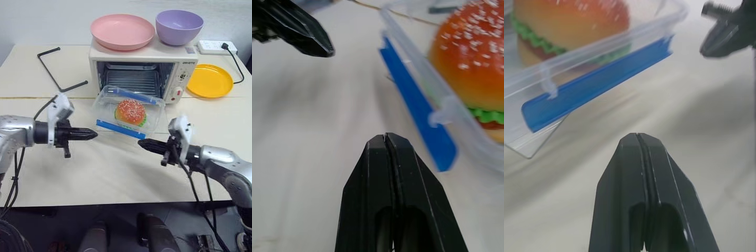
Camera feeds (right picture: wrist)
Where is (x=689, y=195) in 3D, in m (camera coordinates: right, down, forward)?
(0.018, 0.021, 0.063)

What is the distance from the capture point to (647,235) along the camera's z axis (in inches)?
2.50

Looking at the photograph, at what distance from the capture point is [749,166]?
0.221 m

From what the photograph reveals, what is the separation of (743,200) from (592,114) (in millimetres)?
168

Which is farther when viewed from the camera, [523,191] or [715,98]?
[715,98]

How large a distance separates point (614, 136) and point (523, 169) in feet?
0.281

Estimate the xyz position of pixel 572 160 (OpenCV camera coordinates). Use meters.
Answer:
(-0.051, 0.030, 0.181)

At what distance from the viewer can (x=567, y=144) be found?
0.188 metres

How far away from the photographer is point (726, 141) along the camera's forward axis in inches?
9.19

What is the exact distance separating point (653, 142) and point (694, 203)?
0.027 metres

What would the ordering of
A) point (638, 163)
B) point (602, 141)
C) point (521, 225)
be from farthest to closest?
point (602, 141) → point (521, 225) → point (638, 163)

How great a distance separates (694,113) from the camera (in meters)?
0.244

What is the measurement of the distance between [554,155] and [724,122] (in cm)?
19.4

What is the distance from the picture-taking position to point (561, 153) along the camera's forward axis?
0.182 metres

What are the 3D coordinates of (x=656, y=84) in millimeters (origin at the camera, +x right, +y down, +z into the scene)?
(32, -51, 256)

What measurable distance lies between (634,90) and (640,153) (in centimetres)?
17.7

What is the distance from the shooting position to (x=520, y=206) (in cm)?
15.2

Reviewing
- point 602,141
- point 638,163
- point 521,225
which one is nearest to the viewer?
point 638,163

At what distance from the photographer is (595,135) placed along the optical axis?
0.657ft

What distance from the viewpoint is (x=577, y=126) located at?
7.86 inches

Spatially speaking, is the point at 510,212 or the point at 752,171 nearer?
the point at 510,212

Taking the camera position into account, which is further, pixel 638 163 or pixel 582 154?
pixel 582 154
